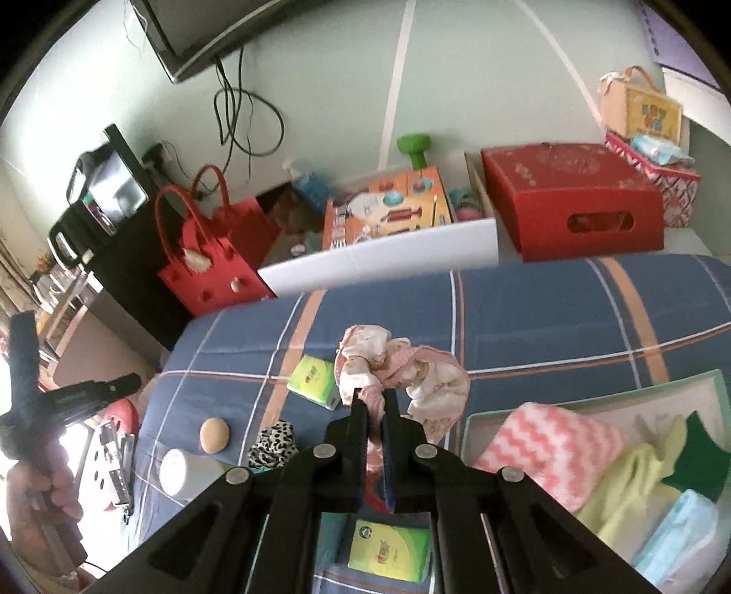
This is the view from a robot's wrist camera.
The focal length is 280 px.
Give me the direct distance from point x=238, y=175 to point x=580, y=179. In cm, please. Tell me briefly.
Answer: Best guess: 77 centimeters.
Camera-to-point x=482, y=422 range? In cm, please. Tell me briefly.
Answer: Somewhere near 20 centimeters.
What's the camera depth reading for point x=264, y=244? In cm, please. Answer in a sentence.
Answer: The camera is 51 centimeters from point x=264, y=244.
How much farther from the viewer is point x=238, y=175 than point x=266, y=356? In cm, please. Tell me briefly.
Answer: About 24 centimeters further away.
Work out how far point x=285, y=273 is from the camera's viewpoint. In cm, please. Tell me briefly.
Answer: About 47 centimeters.
